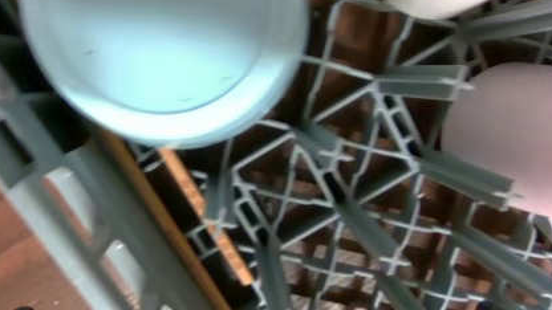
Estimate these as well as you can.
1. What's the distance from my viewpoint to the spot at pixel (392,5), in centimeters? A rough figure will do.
Its depth is about 24 centimeters.
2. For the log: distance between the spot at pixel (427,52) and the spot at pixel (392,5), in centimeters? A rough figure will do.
Around 3 centimeters, point to point.
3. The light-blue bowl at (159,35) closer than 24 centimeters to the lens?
yes
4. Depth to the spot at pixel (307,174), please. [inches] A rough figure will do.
Roughly 10 inches.
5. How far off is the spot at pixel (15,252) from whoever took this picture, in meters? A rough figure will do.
0.25 meters or so.
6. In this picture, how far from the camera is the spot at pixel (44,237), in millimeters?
The camera is 152 millimeters from the spot at pixel (44,237).
